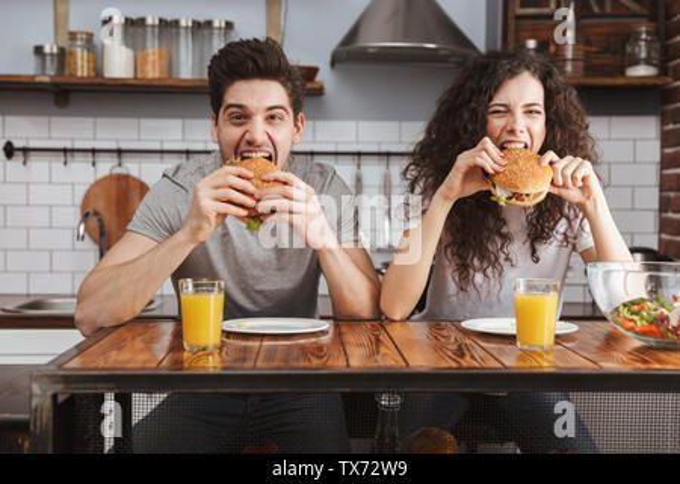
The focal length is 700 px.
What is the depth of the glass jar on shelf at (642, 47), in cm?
311.7
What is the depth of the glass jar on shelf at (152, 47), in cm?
313.5
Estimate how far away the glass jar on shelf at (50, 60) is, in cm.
311.3
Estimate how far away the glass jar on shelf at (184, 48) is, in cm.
315.0
